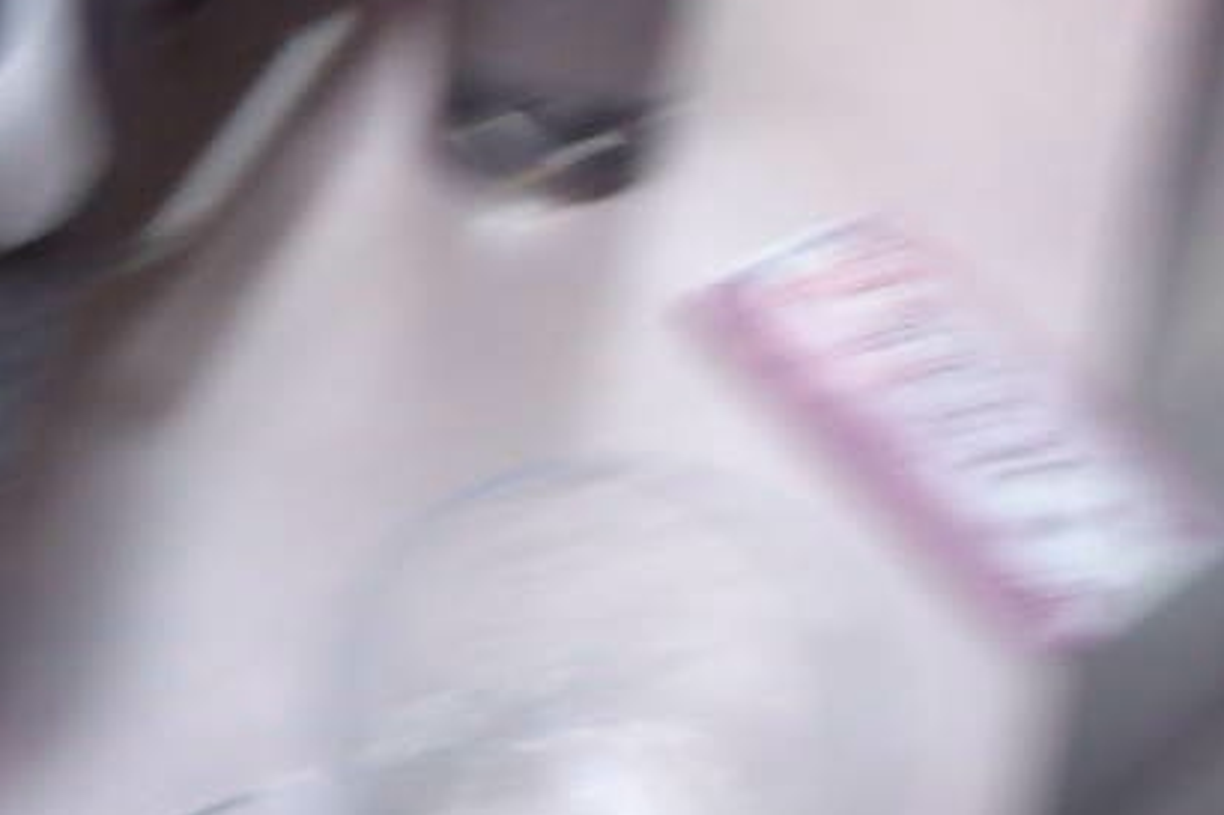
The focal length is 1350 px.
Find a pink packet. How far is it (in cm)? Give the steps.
Location: (965, 437)
Edge pixels: (765, 254), (1156, 601)
Size in pixels = sqrt((1156 - 765)^2 + (601 - 254)^2) = 523 px
True size ≈ 13.0 cm
Distance = focal length * true size / size in pixels = 1350 * 13.0 / 523 = 33.6 cm
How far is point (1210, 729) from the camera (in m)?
0.457
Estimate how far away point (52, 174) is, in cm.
23.6
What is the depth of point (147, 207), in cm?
31.2
